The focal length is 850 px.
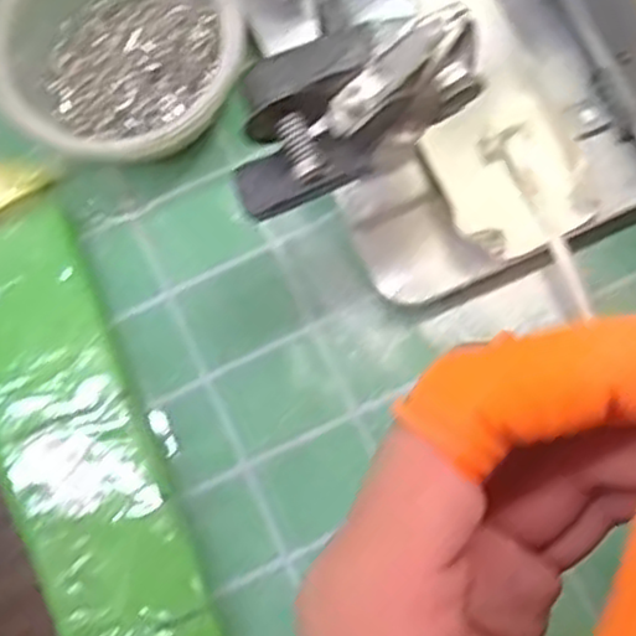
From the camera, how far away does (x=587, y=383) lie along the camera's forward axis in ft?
0.474

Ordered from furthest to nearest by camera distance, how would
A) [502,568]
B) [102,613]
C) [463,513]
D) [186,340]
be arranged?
[186,340], [102,613], [502,568], [463,513]

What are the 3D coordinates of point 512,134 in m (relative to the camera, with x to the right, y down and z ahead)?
(0.072, -0.068, 0.310)

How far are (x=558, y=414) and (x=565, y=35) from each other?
0.226 m

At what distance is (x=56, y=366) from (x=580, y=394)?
23.7 centimetres

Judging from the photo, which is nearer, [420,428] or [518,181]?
[420,428]

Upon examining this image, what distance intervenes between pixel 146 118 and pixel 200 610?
0.188m

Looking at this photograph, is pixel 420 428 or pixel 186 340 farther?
pixel 186 340

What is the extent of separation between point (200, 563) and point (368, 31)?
0.654 feet

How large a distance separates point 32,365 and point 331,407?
117 mm

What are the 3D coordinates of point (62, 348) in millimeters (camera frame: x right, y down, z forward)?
(-99, 12, 333)

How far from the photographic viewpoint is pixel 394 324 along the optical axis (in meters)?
0.337

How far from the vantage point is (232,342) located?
34.1 cm

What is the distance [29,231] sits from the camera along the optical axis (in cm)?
34.5

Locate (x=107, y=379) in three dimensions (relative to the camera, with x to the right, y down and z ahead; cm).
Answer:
(-8.1, 2.4, 33.0)

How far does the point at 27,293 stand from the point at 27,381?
35mm

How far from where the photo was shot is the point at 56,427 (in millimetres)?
324

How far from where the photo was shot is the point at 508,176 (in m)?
0.317

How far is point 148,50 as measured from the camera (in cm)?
33.2

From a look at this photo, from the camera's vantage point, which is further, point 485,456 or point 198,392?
point 198,392

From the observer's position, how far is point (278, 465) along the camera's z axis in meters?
0.329

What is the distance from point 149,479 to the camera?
32.0 cm

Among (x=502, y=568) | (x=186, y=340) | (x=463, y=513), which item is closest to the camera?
(x=463, y=513)
